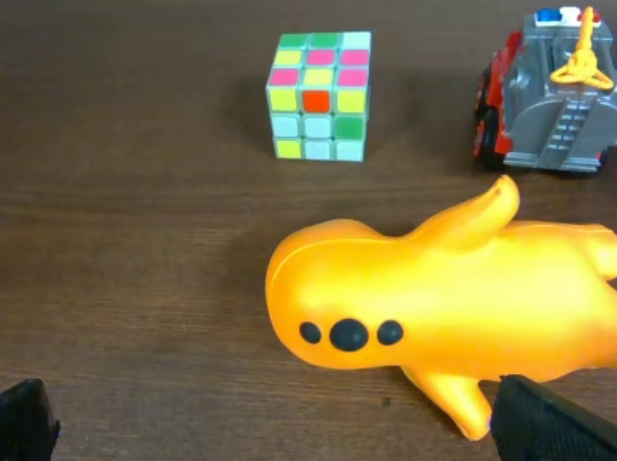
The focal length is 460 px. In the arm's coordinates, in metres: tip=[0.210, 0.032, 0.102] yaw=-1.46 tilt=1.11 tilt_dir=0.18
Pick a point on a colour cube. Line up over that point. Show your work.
Colour cube: at (322, 60)
Going straight down, the gripper lands: below the image
Gap right in the image ≈ 0.018 m
Gap up in the image ≈ 0.214 m
Image right, in the arm's axes = (cos(yaw), sin(yaw)) = (cos(-1.46), sin(-1.46)) = (0.111, -0.994)
Image up, in the arm's axes = (-sin(yaw), cos(yaw)) = (0.994, 0.111)
Move = gap right × image right + gap up × image up = 0.018 × (0.111, -0.994) + 0.214 × (0.994, 0.111) = (0.215, 0.006) m
Goal = tip + move = (0.210, 0.032) + (0.215, 0.006) = (0.425, 0.038) m
Distance to move = √(0.215² + 0.006²) = 0.215 m
Lined up already (within 0.02 m)? 0.215 ≥ 0.02, so no
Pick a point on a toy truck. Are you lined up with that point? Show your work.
Toy truck: at (550, 115)
Going straight down, the gripper lands: below the image
Gap right in the image ≈ 0.123 m
Gap up in the image ≈ 0.149 m
Image right, in the arm's axes = (cos(yaw), sin(yaw)) = (cos(-1.46), sin(-1.46)) = (0.111, -0.994)
Image up, in the arm's axes = (-sin(yaw), cos(yaw)) = (0.994, 0.111)
Move = gap right × image right + gap up × image up = 0.123 × (0.111, -0.994) + 0.149 × (0.994, 0.111) = (0.162, -0.106) m
Goal = tip + move = (0.210, 0.032) + (0.162, -0.106) = (0.372, -0.074) m
Distance to move = √(0.162² + (-0.106)²) = 0.194 m
Lined up (within 0.02 m)? 0.194 ≥ 0.02, so no
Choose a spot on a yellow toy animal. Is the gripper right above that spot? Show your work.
Yellow toy animal: at (473, 300)
Going straight down, the gripper lands: below the image
Gap right in the image ≈ 0.064 m
Gap up in the image ≈ 0.052 m
Image right, in the arm's axes = (cos(yaw), sin(yaw)) = (cos(-1.46), sin(-1.46)) = (0.111, -0.994)
Image up, in the arm's axes = (-sin(yaw), cos(yaw)) = (0.994, 0.111)
Move = gap right × image right + gap up × image up = 0.064 × (0.111, -0.994) + 0.052 × (0.994, 0.111) = (0.059, -0.058) m
Goal = tip + move = (0.210, 0.032) + (0.059, -0.058) = (0.269, -0.026) m
Distance to move = √(0.059² + (-0.058)²) = 0.083 m
Lined up (within 0.02 m)? 0.083 ≥ 0.02, so no
